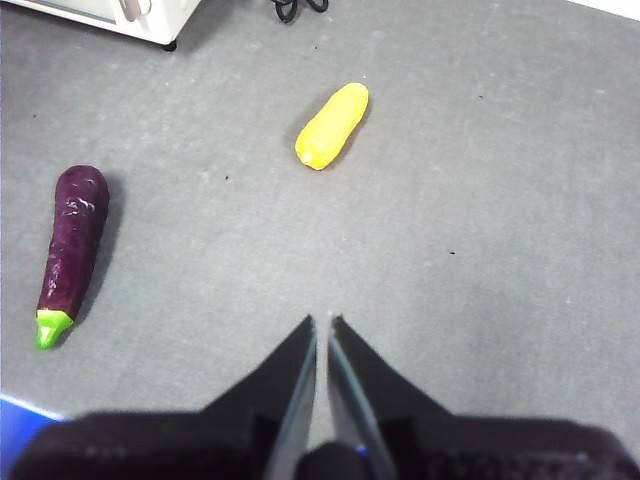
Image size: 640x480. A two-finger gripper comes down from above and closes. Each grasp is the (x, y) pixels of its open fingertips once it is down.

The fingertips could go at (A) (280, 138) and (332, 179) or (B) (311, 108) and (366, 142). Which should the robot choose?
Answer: B

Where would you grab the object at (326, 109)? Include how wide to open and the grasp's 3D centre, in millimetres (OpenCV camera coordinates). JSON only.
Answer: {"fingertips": [[299, 122], [360, 150]], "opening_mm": 76, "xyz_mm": [2, -115, 507]}

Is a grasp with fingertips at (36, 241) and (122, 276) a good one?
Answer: Yes

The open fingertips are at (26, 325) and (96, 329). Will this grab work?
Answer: No

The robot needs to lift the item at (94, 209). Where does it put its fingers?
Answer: [[46, 248], [111, 249]]

